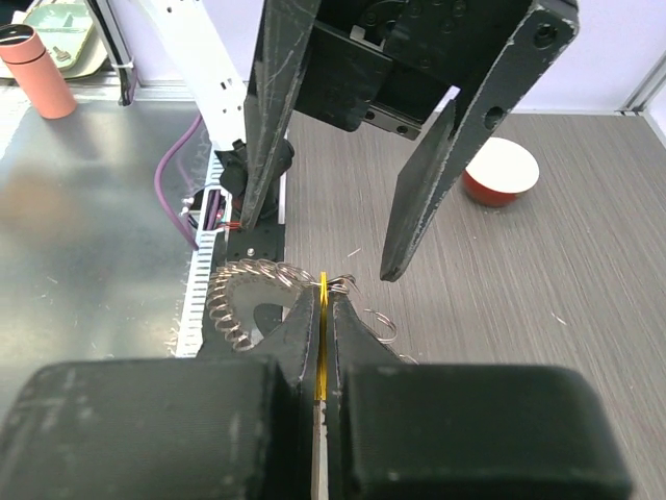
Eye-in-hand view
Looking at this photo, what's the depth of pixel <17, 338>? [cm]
49.3 centimetres.
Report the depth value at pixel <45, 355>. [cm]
48.4 centimetres.
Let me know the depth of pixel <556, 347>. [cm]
52.3 centimetres.
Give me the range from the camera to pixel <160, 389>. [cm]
3.3 centimetres.
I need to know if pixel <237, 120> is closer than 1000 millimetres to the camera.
Yes.
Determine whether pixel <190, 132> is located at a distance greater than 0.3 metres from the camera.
Yes.
